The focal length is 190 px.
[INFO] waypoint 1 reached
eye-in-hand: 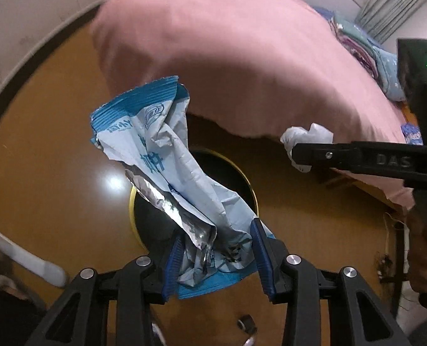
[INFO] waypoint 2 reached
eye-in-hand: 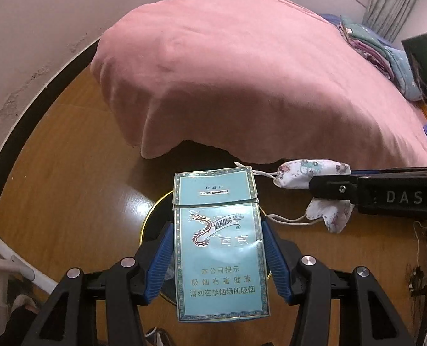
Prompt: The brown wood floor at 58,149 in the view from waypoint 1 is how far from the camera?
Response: approximately 17.4 inches

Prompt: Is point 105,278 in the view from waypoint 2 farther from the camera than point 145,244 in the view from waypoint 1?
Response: no

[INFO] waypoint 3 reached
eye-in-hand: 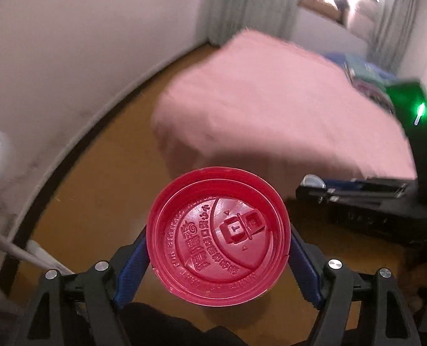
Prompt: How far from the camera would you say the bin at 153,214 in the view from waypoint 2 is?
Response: approximately 11.7 inches

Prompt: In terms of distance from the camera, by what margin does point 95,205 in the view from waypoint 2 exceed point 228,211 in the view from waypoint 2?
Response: approximately 14.7 inches

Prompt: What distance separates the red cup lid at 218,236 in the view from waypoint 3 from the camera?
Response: approximately 4.4 inches

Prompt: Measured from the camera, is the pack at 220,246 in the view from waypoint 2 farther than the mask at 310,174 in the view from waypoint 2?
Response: no

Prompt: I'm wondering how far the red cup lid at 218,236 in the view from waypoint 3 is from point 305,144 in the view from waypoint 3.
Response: approximately 18.0 inches

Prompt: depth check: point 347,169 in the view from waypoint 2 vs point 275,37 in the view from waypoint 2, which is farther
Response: point 275,37 in the view from waypoint 2

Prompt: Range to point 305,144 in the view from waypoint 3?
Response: approximately 18.9 inches

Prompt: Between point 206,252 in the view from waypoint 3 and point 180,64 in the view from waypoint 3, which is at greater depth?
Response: point 180,64 in the view from waypoint 3

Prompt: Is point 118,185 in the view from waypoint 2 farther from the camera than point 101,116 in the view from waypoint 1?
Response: yes

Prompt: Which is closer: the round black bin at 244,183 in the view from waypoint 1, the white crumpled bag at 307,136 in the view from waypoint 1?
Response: the white crumpled bag

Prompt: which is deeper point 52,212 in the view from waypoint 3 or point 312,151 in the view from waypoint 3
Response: point 52,212 in the view from waypoint 3

